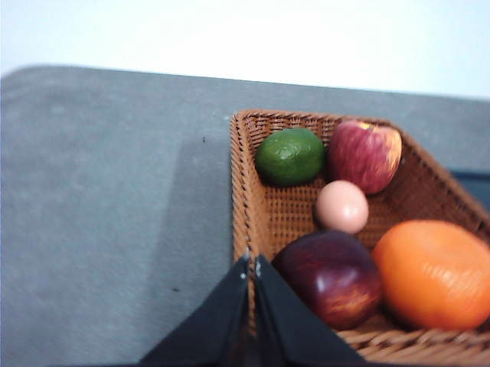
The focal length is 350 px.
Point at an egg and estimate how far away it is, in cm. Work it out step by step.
Position in the image: (342, 208)
Edges: (317, 199), (368, 212)
Size in pixels = √((368 − 317)² + (212 − 199)²) = 53 px
Actual size ≈ 4.5 cm
Distance = focal length × actual size ÷ size in pixels = 350 × 4.5 ÷ 53 = 29.7 cm
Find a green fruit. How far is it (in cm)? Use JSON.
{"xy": [289, 157], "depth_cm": 33.5}
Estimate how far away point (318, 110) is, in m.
0.608
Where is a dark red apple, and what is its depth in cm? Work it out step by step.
Position in the image: (364, 152)
Edges: (329, 150), (398, 164)
Size in pixels = √((398 − 329)² + (164 − 150)²) = 70 px
Actual size ≈ 6.7 cm
Distance = focal length × actual size ÷ size in pixels = 350 × 6.7 ÷ 70 = 33.5 cm
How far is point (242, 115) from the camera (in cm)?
38.2
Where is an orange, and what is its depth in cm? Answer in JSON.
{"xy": [432, 263], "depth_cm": 21.0}
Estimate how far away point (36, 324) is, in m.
0.220
